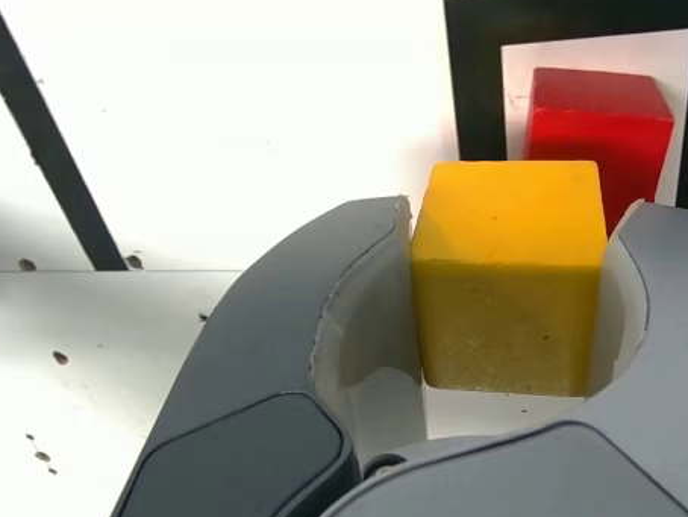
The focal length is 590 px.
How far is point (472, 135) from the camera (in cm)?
22.0
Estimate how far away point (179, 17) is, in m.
0.215
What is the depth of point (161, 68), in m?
0.227
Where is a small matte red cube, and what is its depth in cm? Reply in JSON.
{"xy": [609, 120], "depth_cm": 16.6}
